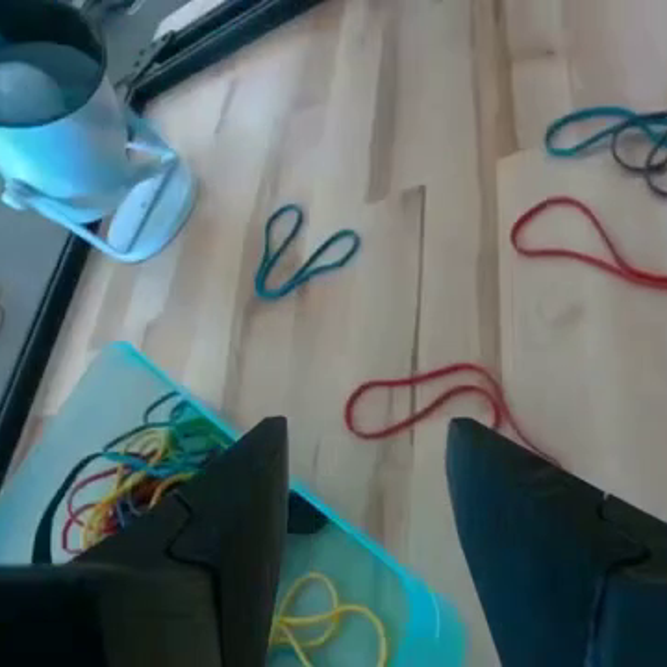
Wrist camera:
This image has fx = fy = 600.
How far forward of the tool tip is the teal bin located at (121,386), along the tool axis, in centimetres? Just the number.
23.8
How much do the fingers need to go left or right to get in line with the teal bin, in centimetres? Just the number. Use signs: + is left.
+12.9
